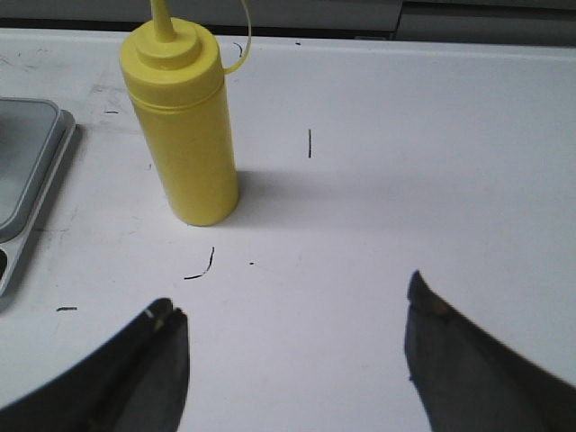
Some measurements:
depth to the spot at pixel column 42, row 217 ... 16 inches
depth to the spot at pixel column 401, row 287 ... 14 inches
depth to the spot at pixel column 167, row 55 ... 10 inches
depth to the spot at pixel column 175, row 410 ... 4 inches
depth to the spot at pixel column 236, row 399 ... 13 inches
